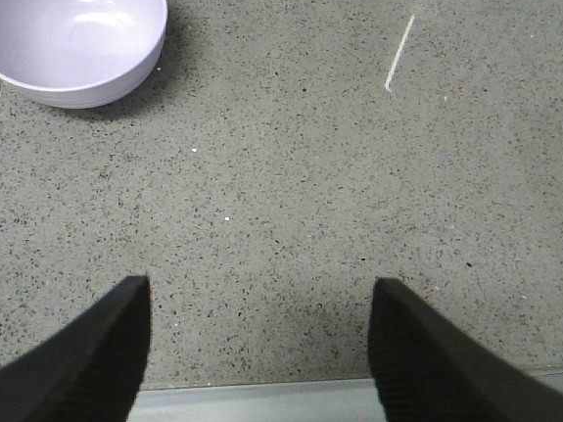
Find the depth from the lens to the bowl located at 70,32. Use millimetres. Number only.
385
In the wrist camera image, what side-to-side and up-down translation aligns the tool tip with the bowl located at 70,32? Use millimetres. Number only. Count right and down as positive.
-149, -49
